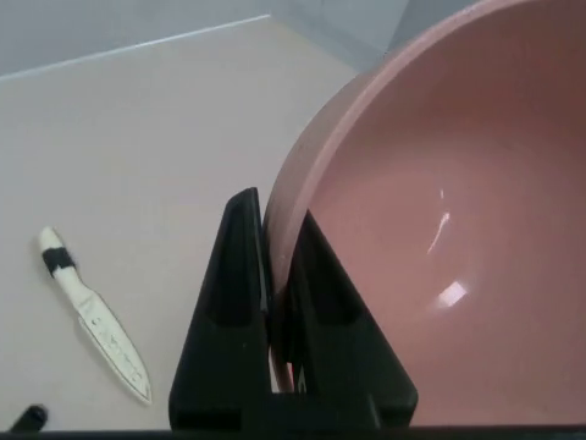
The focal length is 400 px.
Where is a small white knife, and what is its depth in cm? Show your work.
Location: (95, 320)
Edges: (82, 326), (108, 308)
Apparent size = sqrt((108 - 82)**2 + (326 - 308)**2) = 32 px
Physical size ~ 2.7 cm
Depth = focal length * physical size / apparent size = 400 * 2.7 / 32 = 33.8 cm
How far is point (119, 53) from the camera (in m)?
0.670
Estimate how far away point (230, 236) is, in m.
0.094
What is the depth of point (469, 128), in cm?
14.2
